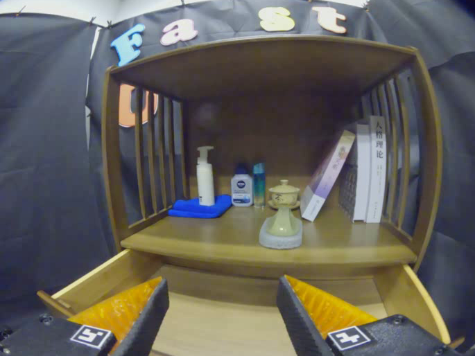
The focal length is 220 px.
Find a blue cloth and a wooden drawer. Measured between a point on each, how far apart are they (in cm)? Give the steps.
Blue cloth: pixel (186, 208), depth ≈ 55.6 cm
Wooden drawer: pixel (223, 347), depth ≈ 25.1 cm
Gap across the image ≈ 23.7 cm
Depth gap = 55.6 - 25.1 = 30.5 cm
Straight-line distance = sqrt(gap across the image^2 + depth gap^2) = sqrt(23.7^2 + 30.5^2) = 38.6 cm
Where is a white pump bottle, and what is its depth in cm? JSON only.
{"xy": [204, 168], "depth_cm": 59.4}
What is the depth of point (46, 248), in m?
0.798
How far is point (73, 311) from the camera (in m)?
0.221
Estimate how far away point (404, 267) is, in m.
0.250
